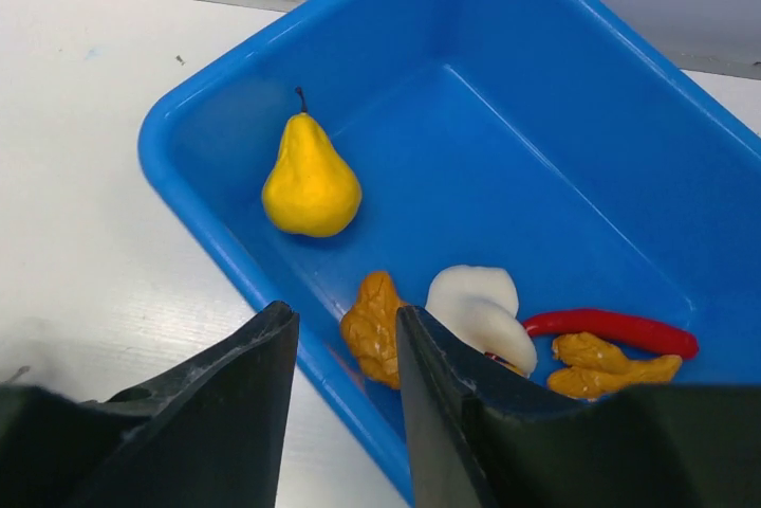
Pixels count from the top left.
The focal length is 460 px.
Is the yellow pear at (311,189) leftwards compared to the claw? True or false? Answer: True
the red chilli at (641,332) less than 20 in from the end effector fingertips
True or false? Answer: True
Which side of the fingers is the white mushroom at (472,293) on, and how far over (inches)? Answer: Right: 3.8 in
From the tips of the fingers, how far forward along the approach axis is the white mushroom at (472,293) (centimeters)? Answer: 12.1 cm
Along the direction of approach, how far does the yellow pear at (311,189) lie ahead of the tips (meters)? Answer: 0.161 m
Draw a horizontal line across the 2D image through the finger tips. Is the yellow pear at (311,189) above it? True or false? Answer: True
